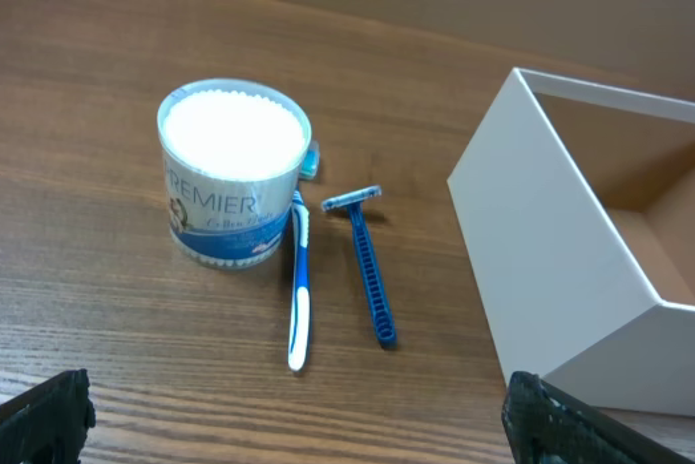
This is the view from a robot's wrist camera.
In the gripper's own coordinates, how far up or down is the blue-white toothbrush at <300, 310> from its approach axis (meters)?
Down 0.067 metres.
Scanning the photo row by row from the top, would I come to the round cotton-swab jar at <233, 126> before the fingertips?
Yes.
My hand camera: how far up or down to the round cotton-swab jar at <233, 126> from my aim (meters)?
Up 0.026 metres.
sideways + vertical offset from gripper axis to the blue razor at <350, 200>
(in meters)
Right 0.034 metres; down 0.034 metres.
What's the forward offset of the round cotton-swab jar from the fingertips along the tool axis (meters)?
0.156 metres.
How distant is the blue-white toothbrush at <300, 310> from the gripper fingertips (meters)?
0.143 metres.
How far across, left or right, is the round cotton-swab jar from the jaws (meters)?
Left 0.035 metres.
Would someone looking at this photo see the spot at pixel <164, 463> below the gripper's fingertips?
Yes.
